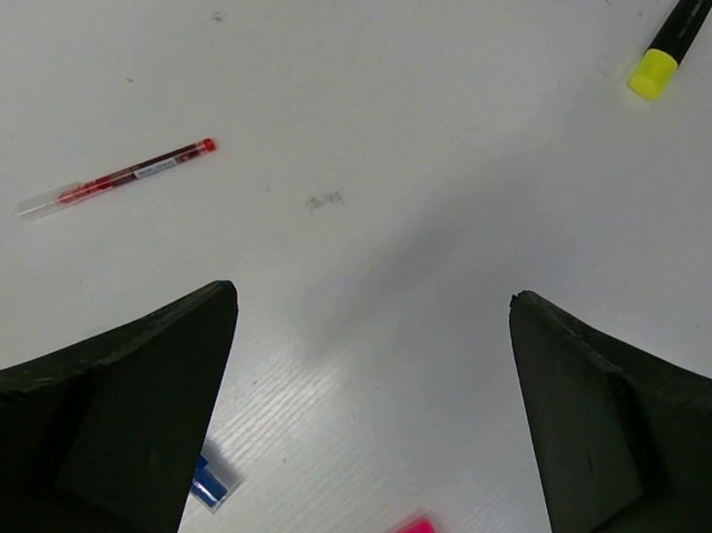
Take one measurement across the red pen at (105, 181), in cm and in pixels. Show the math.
Physical span: about 14.6 cm
Edges: (19, 213), (215, 143)
Span in the image = sqrt((215 - 19)^2 + (213 - 143)^2) = 208 px
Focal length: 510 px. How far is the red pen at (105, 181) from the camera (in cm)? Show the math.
Depth = focal length * physical span / span in the image = 510 * 14.6 / 208 = 35.8 cm
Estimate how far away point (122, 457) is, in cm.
9.0
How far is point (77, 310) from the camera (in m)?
0.346
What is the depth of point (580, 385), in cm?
9.3
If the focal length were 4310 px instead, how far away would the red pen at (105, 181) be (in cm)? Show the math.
Depth = focal length * physical span / span in the image = 4310 * 14.6 / 208 = 302.5 cm
